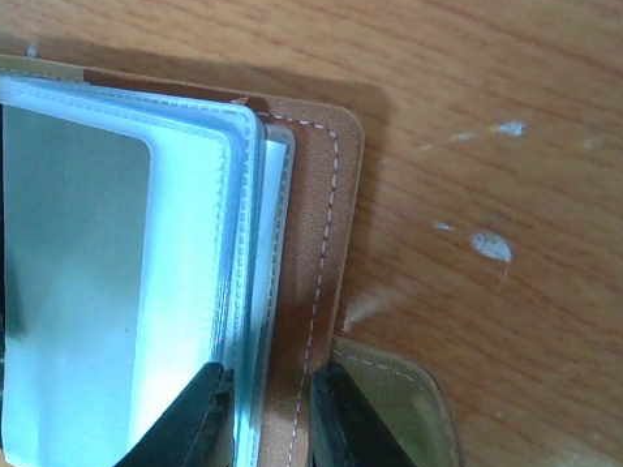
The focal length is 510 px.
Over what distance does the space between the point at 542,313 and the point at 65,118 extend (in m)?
0.089

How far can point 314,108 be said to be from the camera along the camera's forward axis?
0.086m

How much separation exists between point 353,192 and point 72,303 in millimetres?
62

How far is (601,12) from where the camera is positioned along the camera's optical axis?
69 millimetres

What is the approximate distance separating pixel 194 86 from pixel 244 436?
67 mm

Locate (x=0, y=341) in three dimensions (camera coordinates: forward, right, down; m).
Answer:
(0.109, -0.069, 0.024)

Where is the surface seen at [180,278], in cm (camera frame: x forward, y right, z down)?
(9.1, -2.4, 0.8)

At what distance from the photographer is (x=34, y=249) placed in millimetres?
102

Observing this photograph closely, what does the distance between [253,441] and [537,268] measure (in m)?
0.060

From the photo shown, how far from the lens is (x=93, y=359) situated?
103 millimetres

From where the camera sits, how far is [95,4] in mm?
98

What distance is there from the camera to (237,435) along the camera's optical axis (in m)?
0.098

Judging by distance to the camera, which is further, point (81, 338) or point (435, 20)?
point (81, 338)

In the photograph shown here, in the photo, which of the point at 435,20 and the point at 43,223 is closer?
the point at 435,20

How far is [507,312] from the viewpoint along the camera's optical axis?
84mm

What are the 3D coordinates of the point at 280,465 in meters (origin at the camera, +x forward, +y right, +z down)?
(0.101, -0.006, 0.045)

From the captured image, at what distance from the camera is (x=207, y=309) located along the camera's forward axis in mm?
91

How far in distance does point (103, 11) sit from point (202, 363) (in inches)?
2.85

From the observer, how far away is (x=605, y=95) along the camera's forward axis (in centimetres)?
7.2

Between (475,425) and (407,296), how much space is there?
25mm
